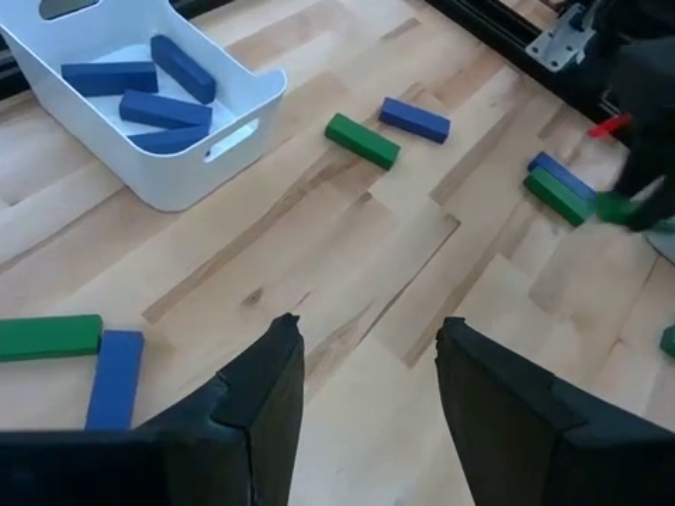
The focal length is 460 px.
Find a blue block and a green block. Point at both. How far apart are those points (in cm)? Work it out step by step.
Blue block: pixel (116, 385), depth: about 28.7 cm
Green block: pixel (55, 336), depth: about 29.3 cm
Offset across the image: about 5.2 cm
Depth offset = 29.3 - 28.7 = 0.6 cm
Straight-line distance = sqrt(offset across the image^2 + depth offset^2) = sqrt(5.2^2 + 0.6^2) = 5.2 cm
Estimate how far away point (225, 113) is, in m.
0.43
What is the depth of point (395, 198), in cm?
43.4
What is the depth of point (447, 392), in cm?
9.5
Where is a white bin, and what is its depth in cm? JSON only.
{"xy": [106, 33], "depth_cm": 41.1}
